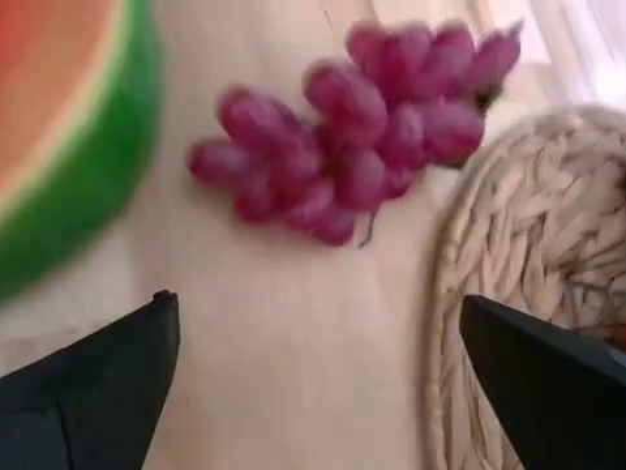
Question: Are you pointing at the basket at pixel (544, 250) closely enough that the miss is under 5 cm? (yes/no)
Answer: No.

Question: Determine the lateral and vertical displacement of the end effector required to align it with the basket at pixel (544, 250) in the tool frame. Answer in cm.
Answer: 11.2 to the right, 2.1 down

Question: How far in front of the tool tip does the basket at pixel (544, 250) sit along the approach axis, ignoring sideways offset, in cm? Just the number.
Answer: 9.1

